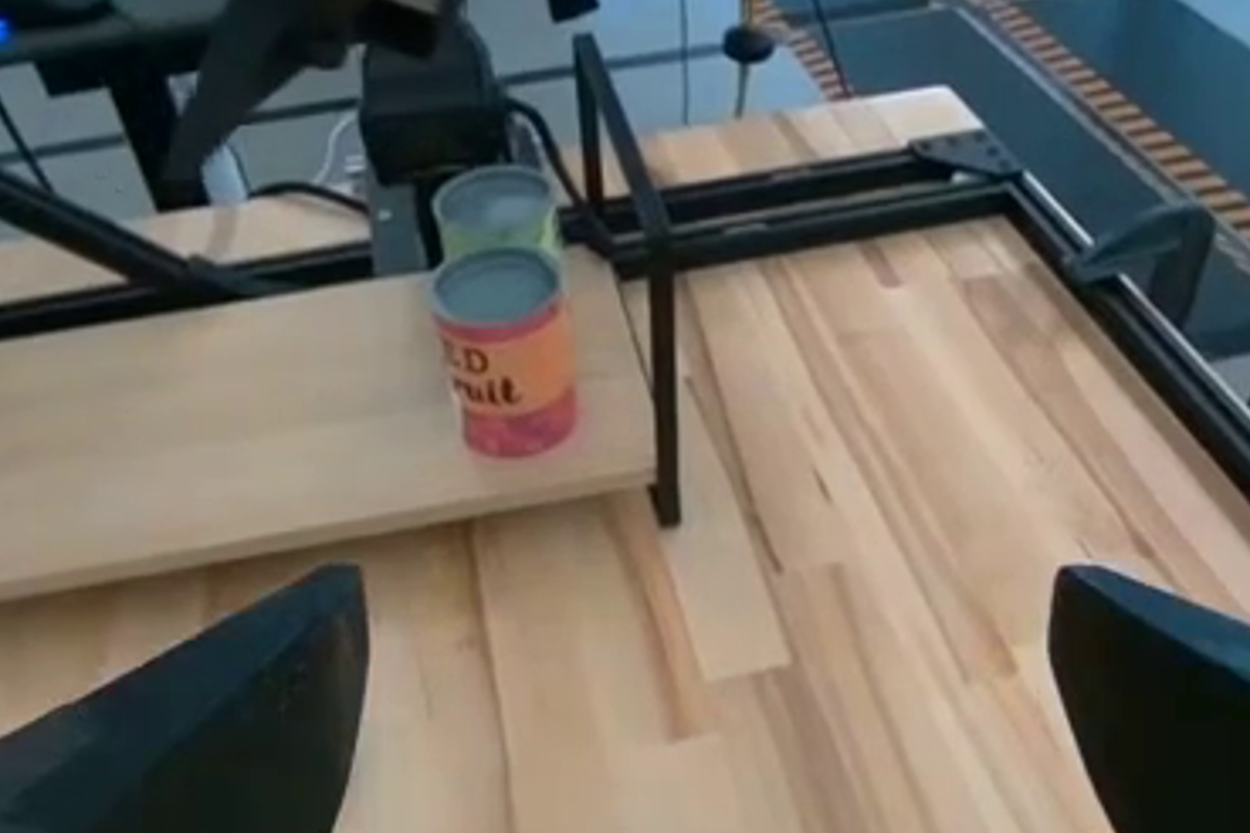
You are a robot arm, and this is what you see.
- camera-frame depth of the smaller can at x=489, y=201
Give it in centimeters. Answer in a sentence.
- From where the picture was taken, the smaller can at x=489, y=201 is about 57.6 centimeters away.
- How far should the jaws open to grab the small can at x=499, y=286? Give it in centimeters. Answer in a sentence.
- A gripper closing on the small can at x=499, y=286 needs an opening of about 5.9 centimeters.
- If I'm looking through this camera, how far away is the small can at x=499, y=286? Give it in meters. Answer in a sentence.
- From the lens, the small can at x=499, y=286 is about 0.524 meters away.
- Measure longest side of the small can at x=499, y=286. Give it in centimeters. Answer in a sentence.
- Judging from the image, the small can at x=499, y=286 is about 10.2 centimeters long.
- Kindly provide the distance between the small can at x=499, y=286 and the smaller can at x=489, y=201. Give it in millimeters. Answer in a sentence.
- The real-world distance between the small can at x=499, y=286 and the smaller can at x=489, y=201 is approximately 73 millimeters.
